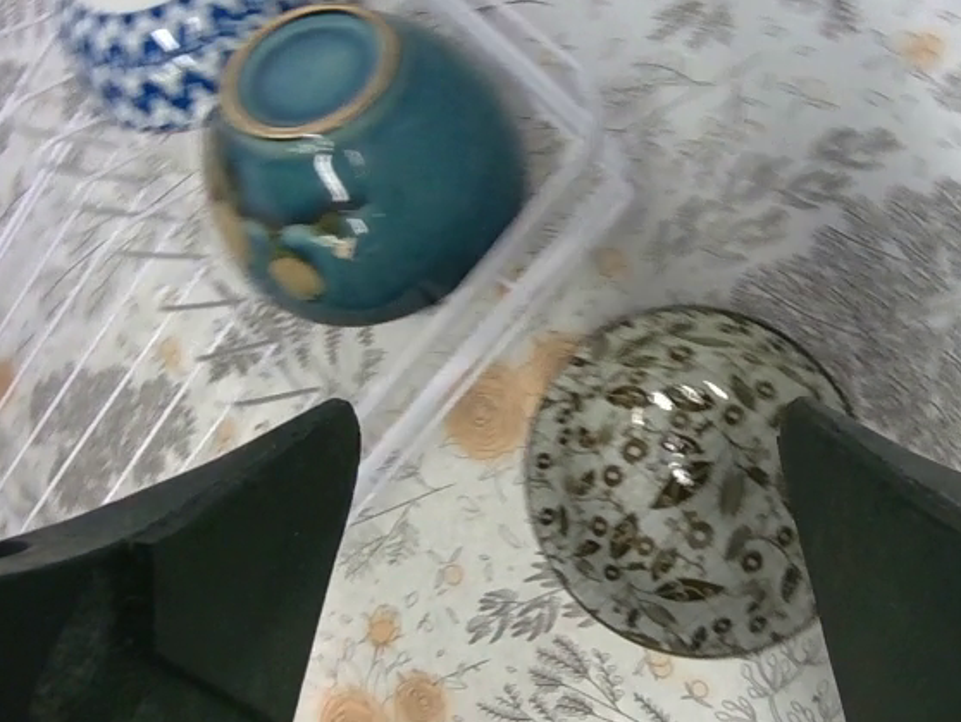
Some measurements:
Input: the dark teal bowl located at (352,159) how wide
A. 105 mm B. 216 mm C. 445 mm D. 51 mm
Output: A.
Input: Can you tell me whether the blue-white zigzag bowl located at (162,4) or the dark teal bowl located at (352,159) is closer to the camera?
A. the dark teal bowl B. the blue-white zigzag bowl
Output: A.
